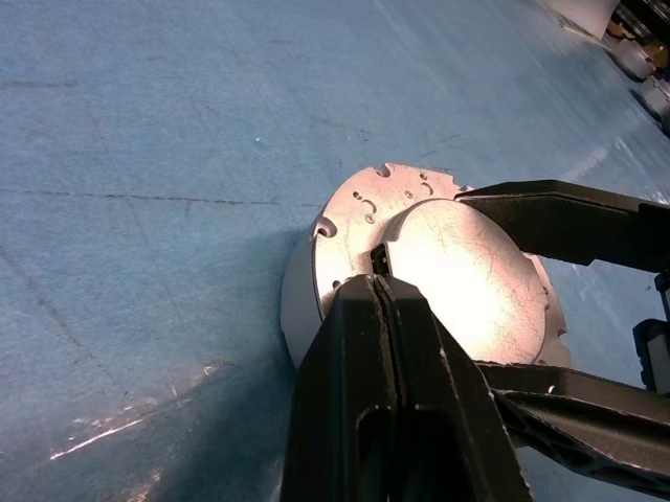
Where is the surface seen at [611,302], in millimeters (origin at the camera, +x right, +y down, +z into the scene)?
(184, 33, 270)

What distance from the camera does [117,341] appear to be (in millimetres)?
110

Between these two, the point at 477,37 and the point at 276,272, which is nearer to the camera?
the point at 276,272

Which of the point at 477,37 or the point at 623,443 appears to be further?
the point at 477,37

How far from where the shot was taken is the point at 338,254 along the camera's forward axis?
11.3cm

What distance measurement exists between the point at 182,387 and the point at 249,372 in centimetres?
2.0

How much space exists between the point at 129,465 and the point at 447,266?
9.7 cm

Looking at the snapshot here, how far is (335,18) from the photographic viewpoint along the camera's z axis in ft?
0.95

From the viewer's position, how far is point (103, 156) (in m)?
0.14

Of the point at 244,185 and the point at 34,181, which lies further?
the point at 244,185

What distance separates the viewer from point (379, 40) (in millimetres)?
309

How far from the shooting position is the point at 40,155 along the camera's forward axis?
0.418 feet

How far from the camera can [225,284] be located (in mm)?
136

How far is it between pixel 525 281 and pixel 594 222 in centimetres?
3.2

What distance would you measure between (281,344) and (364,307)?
0.207ft

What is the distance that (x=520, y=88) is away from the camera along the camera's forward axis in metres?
0.42

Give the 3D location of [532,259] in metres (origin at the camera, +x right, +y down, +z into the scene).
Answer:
(0.070, 0.002, 0.145)
